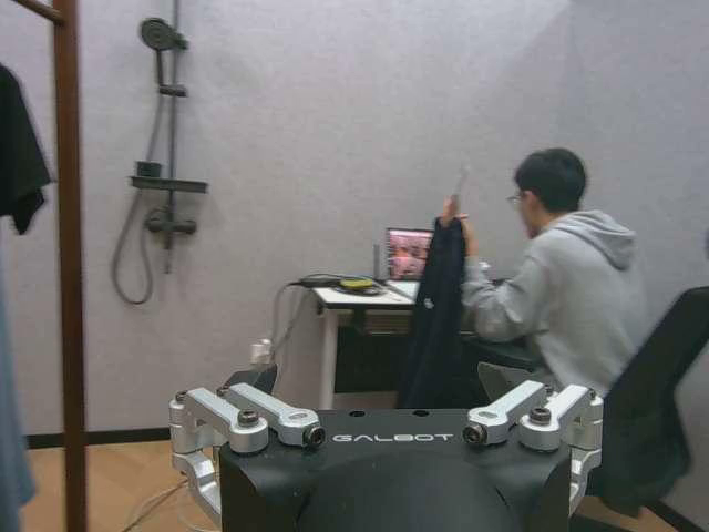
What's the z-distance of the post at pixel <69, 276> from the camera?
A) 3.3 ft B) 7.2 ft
A
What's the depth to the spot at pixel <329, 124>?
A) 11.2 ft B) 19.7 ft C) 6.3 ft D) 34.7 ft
C
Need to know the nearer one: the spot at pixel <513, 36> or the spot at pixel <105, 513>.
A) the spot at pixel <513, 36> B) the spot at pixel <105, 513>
B
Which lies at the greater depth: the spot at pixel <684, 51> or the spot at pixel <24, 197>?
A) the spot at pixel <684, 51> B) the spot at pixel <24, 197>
A
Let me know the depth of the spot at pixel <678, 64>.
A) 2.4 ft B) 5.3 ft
B
